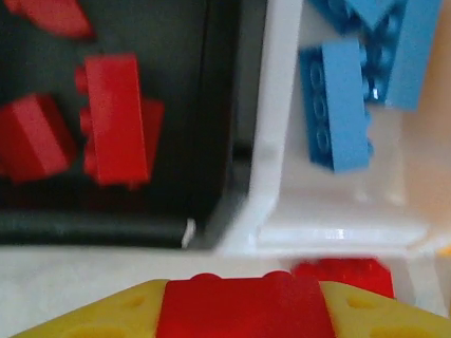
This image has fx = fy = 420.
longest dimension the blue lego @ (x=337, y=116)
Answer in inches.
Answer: 2.5 inches.
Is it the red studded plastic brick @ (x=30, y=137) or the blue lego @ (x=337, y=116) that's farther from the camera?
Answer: The blue lego.
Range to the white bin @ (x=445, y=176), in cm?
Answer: 20.6 centimetres.
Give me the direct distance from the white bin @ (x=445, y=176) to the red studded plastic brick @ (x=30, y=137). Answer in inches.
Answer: 7.6 inches.
